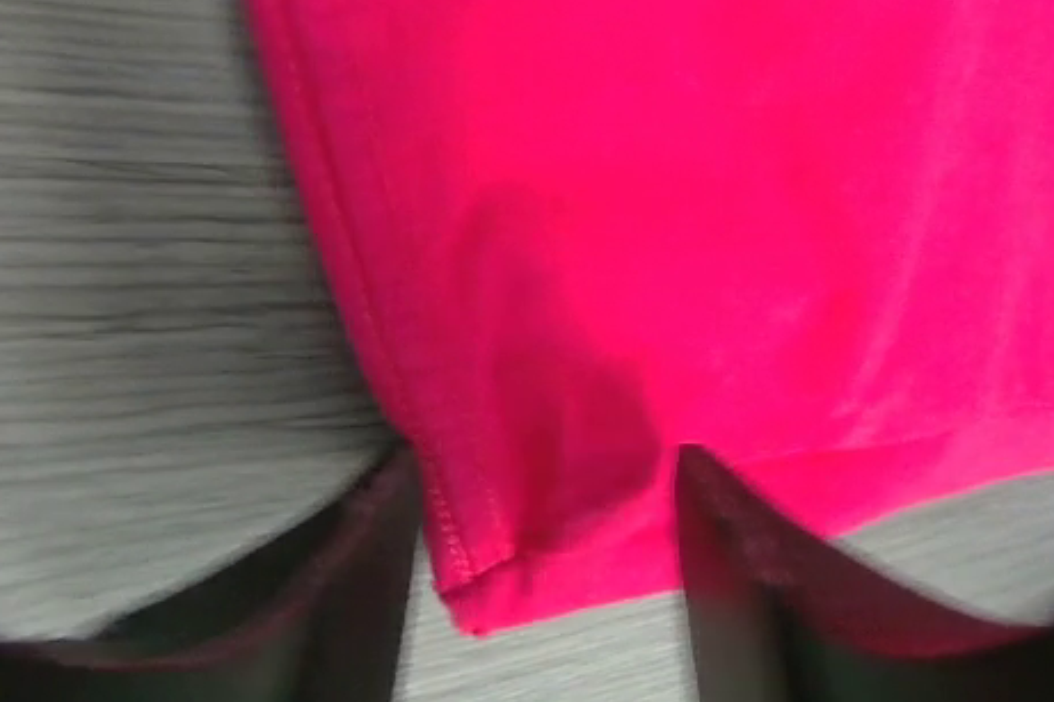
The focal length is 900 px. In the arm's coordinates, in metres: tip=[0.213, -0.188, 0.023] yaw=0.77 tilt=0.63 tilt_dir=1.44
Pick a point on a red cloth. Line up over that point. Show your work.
Red cloth: at (831, 138)
Spot straight below the gripper: (532, 438)
Error right in the image ≈ 0.067 m
Error up in the image ≈ 0.041 m
Image right, in the arm's axes = (cos(yaw), sin(yaw)) = (cos(0.77), sin(0.77)) = (0.718, 0.696)
Image up, in the arm's axes = (-sin(yaw), cos(yaw)) = (-0.696, 0.718)
Move = error right × image right + error up × image up = 0.067 × (0.718, 0.696) + 0.041 × (-0.696, 0.718) = (0.020, 0.076) m
Target = tip + move = (0.213, -0.188) + (0.020, 0.076) = (0.233, -0.112) m
Length of the move = √(0.020² + 0.076²) = 0.079 m
Lined up already (within 0.02 m)? 0.079 ≥ 0.02, so no
